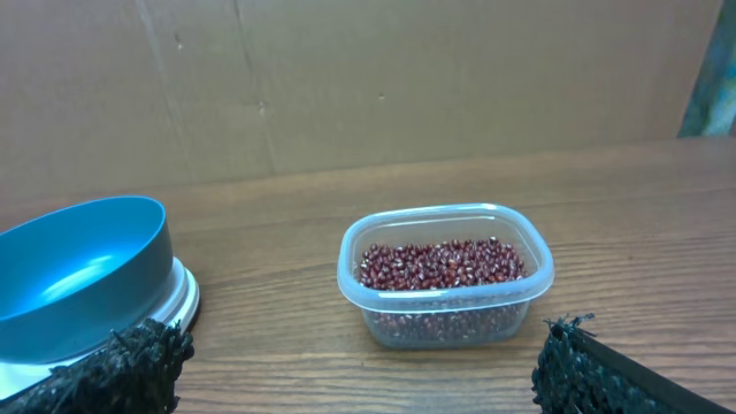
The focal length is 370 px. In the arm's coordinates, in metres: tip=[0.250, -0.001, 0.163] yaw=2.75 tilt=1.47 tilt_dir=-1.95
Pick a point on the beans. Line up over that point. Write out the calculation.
Beans: pixel (443, 265)
Where the gripper would land: below the image
Gap right in the image ≈ 0.053 m
Gap up in the image ≈ 0.184 m
Image right, in the arm's axes = (cos(yaw), sin(yaw)) = (cos(2.75), sin(2.75)) = (-0.924, 0.382)
Image up, in the arm's axes = (-sin(yaw), cos(yaw)) = (-0.382, -0.924)
Move = gap right × image right + gap up × image up = 0.053 × (-0.924, 0.382) + 0.184 × (-0.382, -0.924) = (-0.119, -0.150) m
New position = tip + move = (0.250, -0.001) + (-0.119, -0.150) = (0.131, -0.151) m
Length of the move = √((-0.119)² + (-0.150)²) = 0.191 m
Lined up before moving (within 0.02 m)? 0.191 ≥ 0.02, so no
